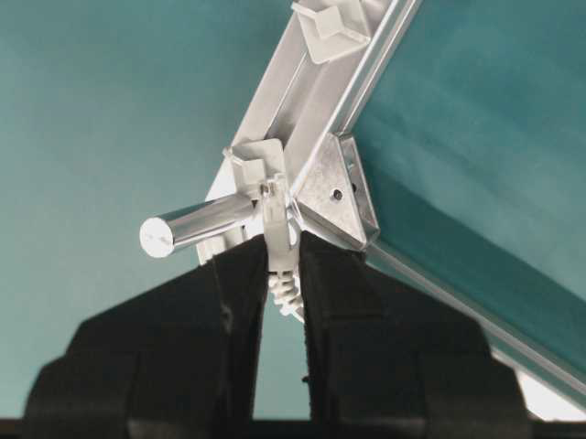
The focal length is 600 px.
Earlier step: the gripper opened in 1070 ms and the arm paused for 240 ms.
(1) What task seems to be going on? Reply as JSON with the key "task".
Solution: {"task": "handling a small pale part at a metal frame"}
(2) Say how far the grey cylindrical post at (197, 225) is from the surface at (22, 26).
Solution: about 6.9 inches
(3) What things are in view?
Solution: A metal frame with a triangular bracket, a shiny metal cylinder, pale fittings and black gripper fingers are in view over a teal surface.
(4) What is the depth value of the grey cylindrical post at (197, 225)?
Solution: about 6.9 inches
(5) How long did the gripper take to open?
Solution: 1070 ms
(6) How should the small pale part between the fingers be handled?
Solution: Gently, with a light, steady grip
